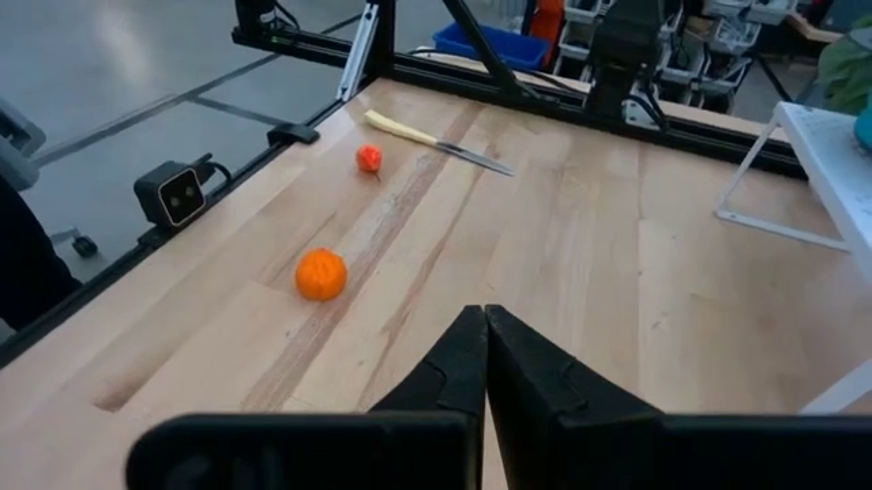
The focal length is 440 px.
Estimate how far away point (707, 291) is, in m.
0.416
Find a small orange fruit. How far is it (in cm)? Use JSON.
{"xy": [322, 272], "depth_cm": 35.2}
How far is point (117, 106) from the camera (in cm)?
217.1
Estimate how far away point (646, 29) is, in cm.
55.7
